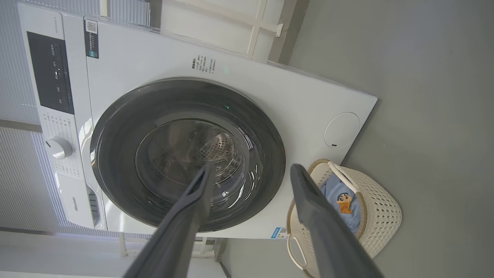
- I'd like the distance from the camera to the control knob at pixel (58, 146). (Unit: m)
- roughly 0.419 m
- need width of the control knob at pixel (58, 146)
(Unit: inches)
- roughly 2.1 in
